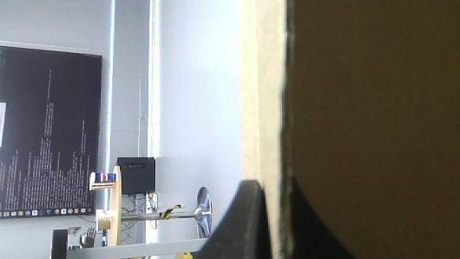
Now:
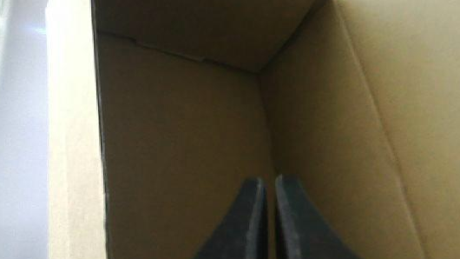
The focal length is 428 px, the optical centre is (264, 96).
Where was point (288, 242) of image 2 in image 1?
on the gripper
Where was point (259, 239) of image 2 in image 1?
on the gripper
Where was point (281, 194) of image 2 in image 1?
on the gripper
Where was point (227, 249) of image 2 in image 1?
on the gripper
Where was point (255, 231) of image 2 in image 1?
on the gripper
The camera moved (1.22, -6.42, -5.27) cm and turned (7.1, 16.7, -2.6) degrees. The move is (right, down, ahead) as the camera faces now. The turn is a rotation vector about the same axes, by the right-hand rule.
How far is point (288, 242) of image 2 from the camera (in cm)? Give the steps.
In image 1: it moves with the camera, so can't triangulate
Depth ~ 8.4 cm
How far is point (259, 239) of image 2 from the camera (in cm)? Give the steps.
In image 1: it moves with the camera, so can't triangulate
Depth ~ 9.2 cm
